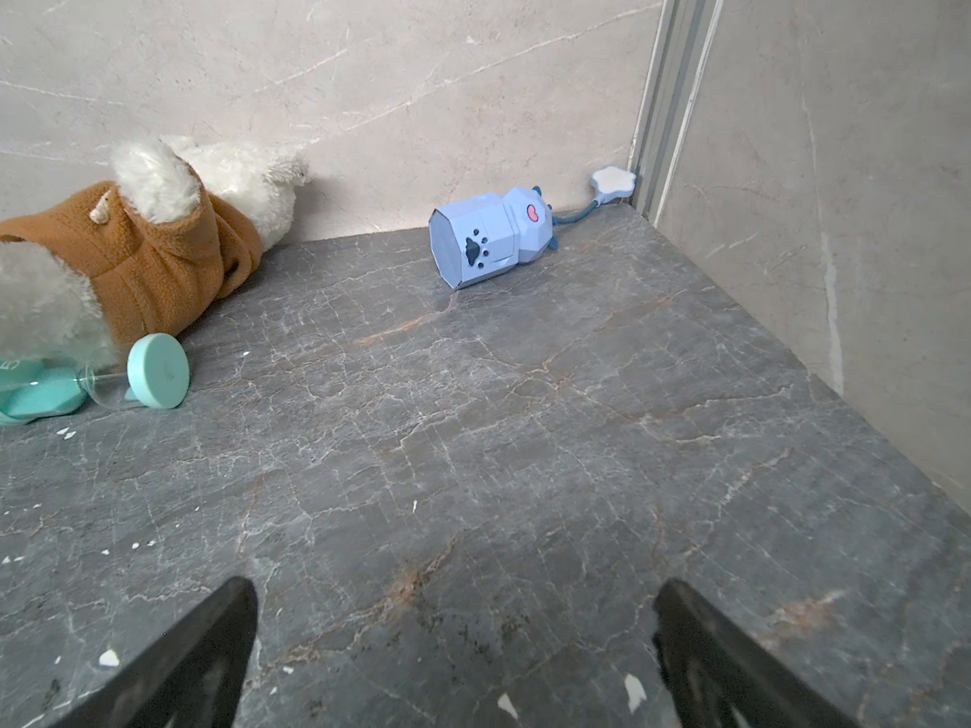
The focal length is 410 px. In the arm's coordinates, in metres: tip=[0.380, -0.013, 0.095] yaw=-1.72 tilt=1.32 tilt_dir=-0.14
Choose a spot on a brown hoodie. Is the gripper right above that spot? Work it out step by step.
Brown hoodie: at (157, 271)
Where the gripper would land: (463, 698)
Gap right in the picture ~ -0.191 m
Gap up in the picture ~ 0.198 m
Picture right, in the arm's axes = (cos(yaw), sin(yaw)) = (cos(-1.72), sin(-1.72)) = (-0.149, -0.989)
Picture up, in the arm's axes = (-sin(yaw), cos(yaw)) = (0.989, -0.149)
Move = gap right * picture right + gap up * picture up = -0.191 * (-0.149, -0.989) + 0.198 * (0.989, -0.149) = (0.224, 0.159) m
Target = tip + move = (0.380, -0.013) + (0.224, 0.159) = (0.604, 0.146) m
Length of the move = sqrt(0.224**2 + 0.159**2) = 0.275 m
Lined up (within 0.02 m)? 0.275 >= 0.02, so no
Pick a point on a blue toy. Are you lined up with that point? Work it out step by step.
Blue toy: at (489, 231)
Where the gripper would land: (463, 698)
Gap right in the picture ~ 0.026 m
Gap up in the picture ~ 0.257 m
Picture right, in the arm's axes = (cos(yaw), sin(yaw)) = (cos(-1.72), sin(-1.72)) = (-0.149, -0.989)
Picture up, in the arm's axes = (-sin(yaw), cos(yaw)) = (0.989, -0.149)
Move = gap right * picture right + gap up * picture up = 0.026 * (-0.149, -0.989) + 0.257 * (0.989, -0.149) = (0.250, -0.064) m
Target = tip + move = (0.380, -0.013) + (0.250, -0.064) = (0.630, -0.077) m
Length of the move = sqrt(0.250**2 + (-0.064)**2) = 0.258 m
Lined up (within 0.02 m)? 0.258 >= 0.02, so no
